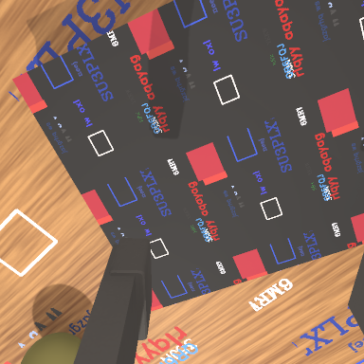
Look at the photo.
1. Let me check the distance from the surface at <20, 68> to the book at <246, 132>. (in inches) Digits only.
3.8
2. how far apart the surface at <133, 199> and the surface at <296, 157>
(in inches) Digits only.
2.7
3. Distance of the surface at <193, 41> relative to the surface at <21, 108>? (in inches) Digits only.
3.2
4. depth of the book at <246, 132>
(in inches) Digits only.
5.1
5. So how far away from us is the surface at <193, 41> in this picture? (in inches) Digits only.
4.7
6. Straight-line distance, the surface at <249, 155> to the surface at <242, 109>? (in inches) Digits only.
0.7
